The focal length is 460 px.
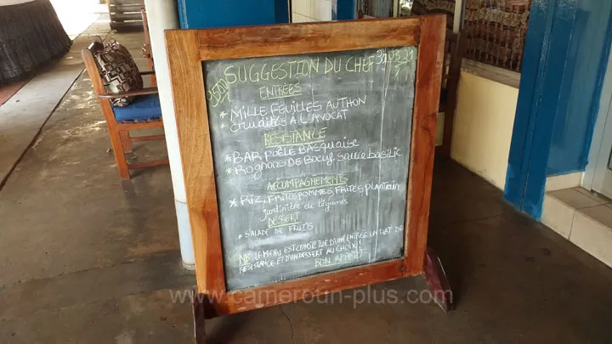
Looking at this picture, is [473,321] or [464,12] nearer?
[473,321]

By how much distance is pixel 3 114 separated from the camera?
17.6 ft

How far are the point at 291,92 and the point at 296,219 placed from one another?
0.53 m

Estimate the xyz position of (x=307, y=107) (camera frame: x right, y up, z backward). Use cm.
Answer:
(0, 24, -174)

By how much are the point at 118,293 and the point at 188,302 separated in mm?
372

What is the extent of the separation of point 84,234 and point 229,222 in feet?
4.88

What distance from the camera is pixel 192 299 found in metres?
1.91

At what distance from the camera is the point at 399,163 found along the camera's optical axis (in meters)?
1.93

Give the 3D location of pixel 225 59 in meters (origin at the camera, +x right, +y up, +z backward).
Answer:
(-0.28, 0.38, -1.59)

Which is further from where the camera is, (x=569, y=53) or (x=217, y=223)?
(x=569, y=53)

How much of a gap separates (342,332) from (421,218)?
1.97ft

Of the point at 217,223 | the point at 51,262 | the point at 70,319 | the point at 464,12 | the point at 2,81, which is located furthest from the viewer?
the point at 2,81

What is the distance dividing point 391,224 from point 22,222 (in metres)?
2.42

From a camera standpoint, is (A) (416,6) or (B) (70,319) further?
(A) (416,6)

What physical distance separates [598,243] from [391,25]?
5.50 ft

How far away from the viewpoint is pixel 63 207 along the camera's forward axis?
10.5 feet

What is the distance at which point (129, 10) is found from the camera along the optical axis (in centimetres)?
1213

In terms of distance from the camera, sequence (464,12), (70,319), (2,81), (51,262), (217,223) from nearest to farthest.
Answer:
1. (217,223)
2. (70,319)
3. (51,262)
4. (464,12)
5. (2,81)

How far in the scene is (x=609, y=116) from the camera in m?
2.58

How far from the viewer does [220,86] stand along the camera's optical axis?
5.33 feet

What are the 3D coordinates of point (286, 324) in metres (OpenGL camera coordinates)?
(-0.09, -0.68, -2.07)

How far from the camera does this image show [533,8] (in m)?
2.57

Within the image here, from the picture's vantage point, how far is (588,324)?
2016 millimetres
